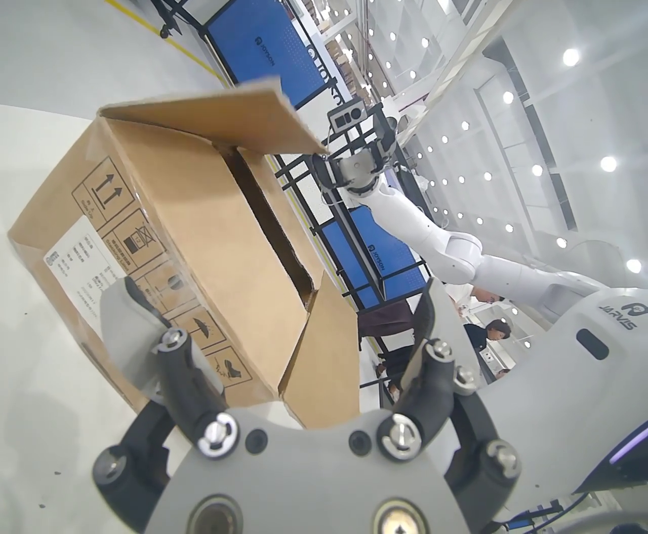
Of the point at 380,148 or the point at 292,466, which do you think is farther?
the point at 380,148

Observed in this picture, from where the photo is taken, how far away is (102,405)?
209 millimetres

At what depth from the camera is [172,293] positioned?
0.170 meters

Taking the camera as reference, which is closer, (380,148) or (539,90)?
(380,148)

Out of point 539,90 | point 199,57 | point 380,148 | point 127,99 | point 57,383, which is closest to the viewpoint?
point 57,383

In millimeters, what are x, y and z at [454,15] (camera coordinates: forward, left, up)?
(3690, -2463, 4341)

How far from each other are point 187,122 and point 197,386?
193mm

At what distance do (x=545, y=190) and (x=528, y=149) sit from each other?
0.837m

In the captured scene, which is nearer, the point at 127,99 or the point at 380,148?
the point at 380,148

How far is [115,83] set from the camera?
125.6 cm

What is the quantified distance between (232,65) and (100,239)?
12.248 feet

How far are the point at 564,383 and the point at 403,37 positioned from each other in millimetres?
6520

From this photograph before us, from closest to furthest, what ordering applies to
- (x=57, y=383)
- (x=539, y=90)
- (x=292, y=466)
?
1. (x=292, y=466)
2. (x=57, y=383)
3. (x=539, y=90)

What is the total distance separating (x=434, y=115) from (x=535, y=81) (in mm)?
1908

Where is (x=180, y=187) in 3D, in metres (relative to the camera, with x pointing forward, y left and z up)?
(0.179, 0.097, 0.063)

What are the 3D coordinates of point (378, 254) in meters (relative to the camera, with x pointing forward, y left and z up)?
(3.280, -0.929, 0.230)

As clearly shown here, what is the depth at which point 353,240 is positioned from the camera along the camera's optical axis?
3.726 ft

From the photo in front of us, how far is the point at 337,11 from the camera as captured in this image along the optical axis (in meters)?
4.256

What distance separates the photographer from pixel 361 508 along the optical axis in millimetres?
44

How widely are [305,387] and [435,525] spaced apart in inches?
7.27

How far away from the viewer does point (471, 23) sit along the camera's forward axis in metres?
3.556

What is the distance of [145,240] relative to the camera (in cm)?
16.1

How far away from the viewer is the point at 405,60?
4650 millimetres
